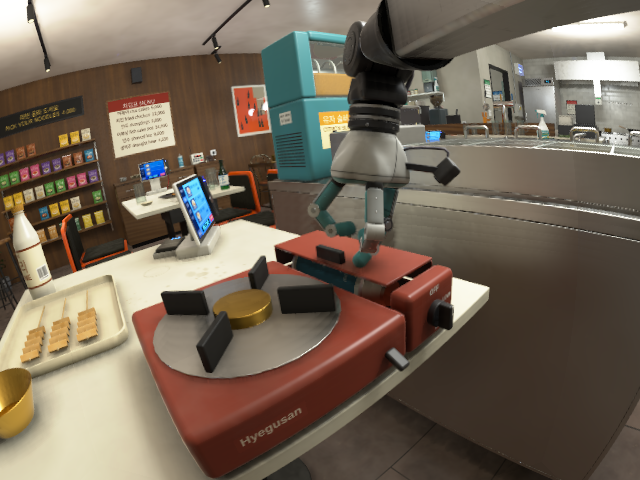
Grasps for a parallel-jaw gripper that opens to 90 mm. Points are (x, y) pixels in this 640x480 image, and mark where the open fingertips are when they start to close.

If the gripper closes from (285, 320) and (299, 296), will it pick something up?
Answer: Yes

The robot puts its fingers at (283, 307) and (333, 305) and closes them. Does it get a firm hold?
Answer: No

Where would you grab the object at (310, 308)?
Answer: [[272, 309], [345, 303]]

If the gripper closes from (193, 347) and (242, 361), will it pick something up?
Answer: Yes

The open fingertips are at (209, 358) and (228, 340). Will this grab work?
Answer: No

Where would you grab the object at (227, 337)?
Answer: [[195, 350], [243, 349]]

